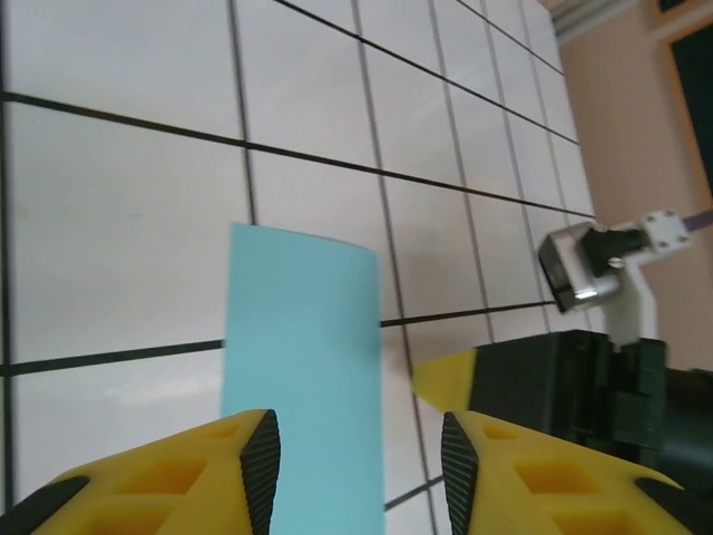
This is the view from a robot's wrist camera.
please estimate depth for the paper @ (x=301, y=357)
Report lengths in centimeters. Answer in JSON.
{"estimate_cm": 22.5}
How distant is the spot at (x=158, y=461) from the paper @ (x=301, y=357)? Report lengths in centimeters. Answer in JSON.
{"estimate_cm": 15.4}
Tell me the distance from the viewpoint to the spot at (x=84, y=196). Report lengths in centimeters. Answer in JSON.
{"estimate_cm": 17.2}
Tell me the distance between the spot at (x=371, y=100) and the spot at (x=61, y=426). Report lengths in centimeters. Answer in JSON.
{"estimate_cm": 25.6}
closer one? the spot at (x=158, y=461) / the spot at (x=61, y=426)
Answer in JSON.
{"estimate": "spot at (x=158, y=461)"}
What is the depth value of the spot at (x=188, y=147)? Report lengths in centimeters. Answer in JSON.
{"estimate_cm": 20.6}
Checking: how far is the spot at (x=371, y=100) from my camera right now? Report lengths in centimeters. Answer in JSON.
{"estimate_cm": 30.5}
